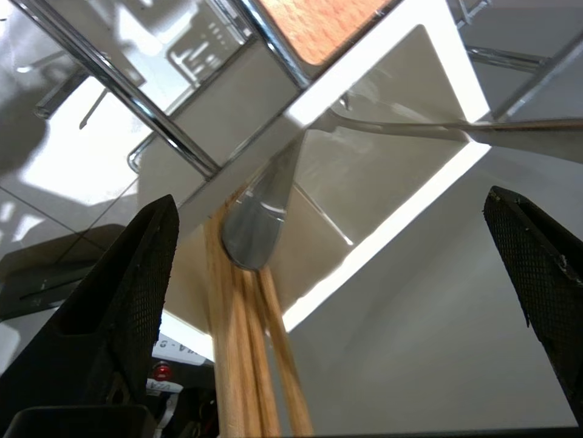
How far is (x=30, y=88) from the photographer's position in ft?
2.06

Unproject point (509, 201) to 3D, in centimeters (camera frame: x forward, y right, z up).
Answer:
(10.6, 6.0, 0.5)

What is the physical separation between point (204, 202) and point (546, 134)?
13.5cm

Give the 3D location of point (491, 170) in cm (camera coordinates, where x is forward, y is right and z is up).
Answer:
(20.9, 10.8, 2.6)

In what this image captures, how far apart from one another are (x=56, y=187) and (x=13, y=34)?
0.23 metres

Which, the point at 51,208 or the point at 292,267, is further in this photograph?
the point at 51,208

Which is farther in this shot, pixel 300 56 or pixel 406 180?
pixel 406 180

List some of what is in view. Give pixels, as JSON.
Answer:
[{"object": "chopsticks", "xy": [244, 359]}, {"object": "white utensil cup", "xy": [399, 121]}]

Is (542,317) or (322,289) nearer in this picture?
(542,317)

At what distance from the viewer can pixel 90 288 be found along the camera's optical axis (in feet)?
0.27

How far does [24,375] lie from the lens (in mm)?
65

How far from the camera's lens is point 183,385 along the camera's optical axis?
62.0cm

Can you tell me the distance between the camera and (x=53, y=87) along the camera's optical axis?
2.085ft

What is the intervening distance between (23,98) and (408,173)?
2.219 feet

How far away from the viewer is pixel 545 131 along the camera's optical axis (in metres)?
0.15

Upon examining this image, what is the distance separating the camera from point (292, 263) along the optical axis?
192mm

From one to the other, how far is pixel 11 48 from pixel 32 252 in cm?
32.6

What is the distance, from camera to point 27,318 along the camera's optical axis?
0.49m
